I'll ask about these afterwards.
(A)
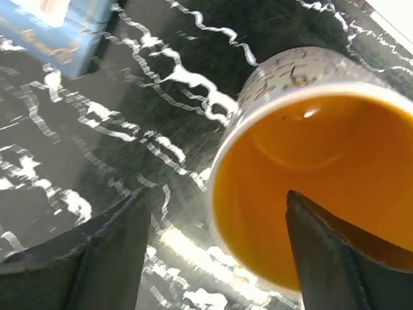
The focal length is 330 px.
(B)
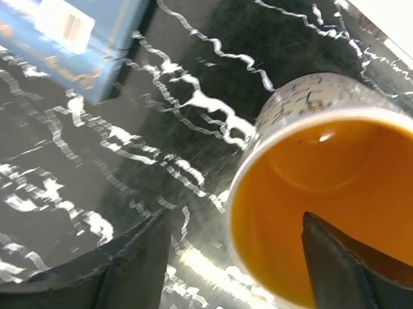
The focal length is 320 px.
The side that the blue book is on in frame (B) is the left.
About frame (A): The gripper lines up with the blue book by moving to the left.
